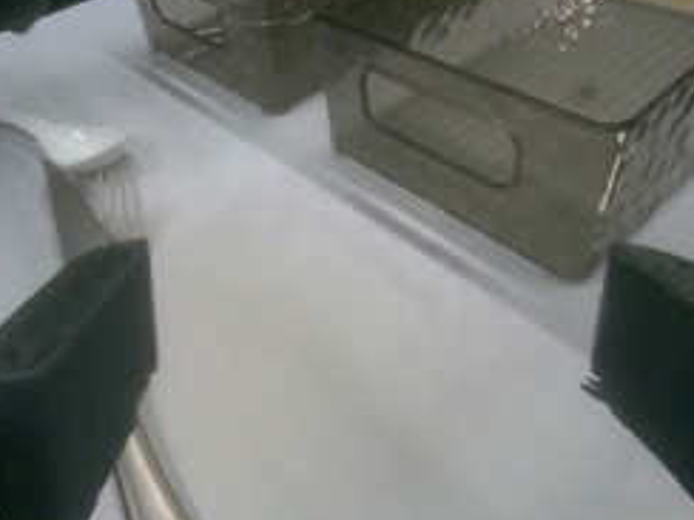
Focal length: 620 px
1. depth of the spot at (450, 188)
In cm, please.
Roughly 27.4 centimeters.
2. whether the spot at (354, 382) is farther from the viewer than the spot at (24, 424)
(Y/N)
Y.
3. How much distance lies between the spot at (450, 188) and the spot at (265, 206), point to point (cm)?
Roughly 9.1 centimeters.
